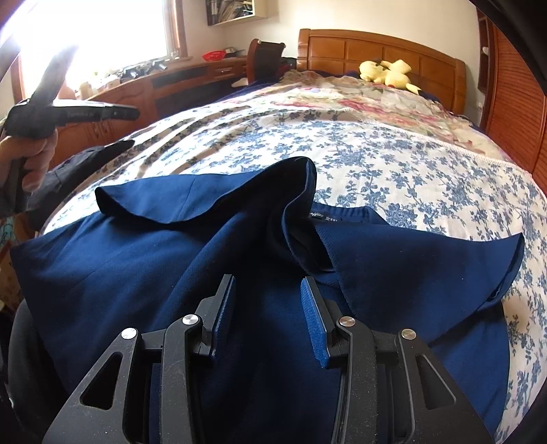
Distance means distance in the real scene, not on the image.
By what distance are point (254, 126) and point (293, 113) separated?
0.126 metres

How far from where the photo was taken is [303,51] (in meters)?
1.325

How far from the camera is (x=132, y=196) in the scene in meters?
0.210

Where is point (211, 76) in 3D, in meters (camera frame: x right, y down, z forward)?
(-0.428, -1.144, 1.269)

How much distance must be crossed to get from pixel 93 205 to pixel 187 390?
38.2cm

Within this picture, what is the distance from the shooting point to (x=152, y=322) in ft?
0.370

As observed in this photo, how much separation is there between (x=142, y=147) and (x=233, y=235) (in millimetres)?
501

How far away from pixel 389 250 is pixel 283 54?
212.4 centimetres

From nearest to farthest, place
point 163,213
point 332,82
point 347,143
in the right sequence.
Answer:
1. point 163,213
2. point 347,143
3. point 332,82

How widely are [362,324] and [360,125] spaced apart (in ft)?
1.874

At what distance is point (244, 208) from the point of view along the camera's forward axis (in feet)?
0.532

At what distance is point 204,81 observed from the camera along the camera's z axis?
123.4 cm

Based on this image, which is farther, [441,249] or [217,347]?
[441,249]

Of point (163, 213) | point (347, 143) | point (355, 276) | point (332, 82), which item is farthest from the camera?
point (332, 82)

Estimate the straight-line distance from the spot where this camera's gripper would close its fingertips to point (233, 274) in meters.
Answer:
0.028

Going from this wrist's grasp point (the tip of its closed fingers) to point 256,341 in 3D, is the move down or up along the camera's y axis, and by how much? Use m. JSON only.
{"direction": "down", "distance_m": 0.032}

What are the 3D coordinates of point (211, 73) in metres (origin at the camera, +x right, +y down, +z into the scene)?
(-0.429, -1.169, 1.262)

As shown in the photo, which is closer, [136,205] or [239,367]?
[239,367]

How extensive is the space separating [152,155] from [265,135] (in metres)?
0.261

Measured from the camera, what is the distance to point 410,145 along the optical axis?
0.402m

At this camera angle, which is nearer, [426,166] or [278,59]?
[426,166]

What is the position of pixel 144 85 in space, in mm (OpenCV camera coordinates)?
(-719, -820, 861)

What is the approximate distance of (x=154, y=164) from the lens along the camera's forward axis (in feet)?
1.256

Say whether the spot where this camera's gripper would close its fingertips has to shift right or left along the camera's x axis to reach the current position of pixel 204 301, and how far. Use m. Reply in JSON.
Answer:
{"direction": "left", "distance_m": 0.030}

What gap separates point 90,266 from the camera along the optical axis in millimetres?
141

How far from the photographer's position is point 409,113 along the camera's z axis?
72.9 cm

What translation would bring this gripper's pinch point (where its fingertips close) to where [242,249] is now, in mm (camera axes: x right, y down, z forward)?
(-19, -19, 18)
